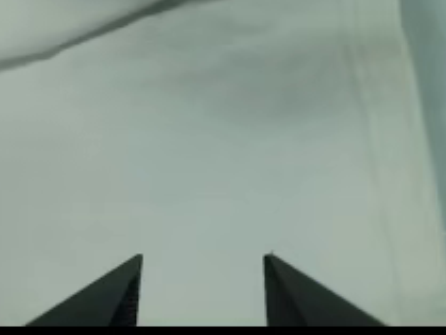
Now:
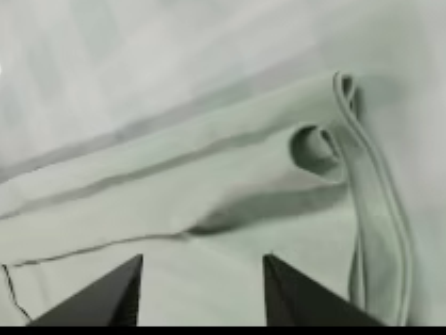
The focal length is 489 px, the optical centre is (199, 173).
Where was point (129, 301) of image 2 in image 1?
on the gripper
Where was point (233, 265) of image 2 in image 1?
out of view
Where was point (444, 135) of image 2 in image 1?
out of view
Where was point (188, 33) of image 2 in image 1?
out of view
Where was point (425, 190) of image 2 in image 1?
out of view
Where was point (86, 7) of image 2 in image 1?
out of view
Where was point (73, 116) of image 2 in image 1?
out of view
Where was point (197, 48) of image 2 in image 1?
out of view
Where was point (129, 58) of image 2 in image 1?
out of view
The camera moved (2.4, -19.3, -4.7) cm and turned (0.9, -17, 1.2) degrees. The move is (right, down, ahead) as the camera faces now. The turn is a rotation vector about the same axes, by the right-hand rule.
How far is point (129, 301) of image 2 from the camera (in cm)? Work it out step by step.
Match in image 1: it moves with the camera, so can't triangulate
Estimated depth: about 16.7 cm
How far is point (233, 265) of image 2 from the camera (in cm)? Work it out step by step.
Match in image 1: out of view, so can't triangulate
Estimated depth: about 27.4 cm
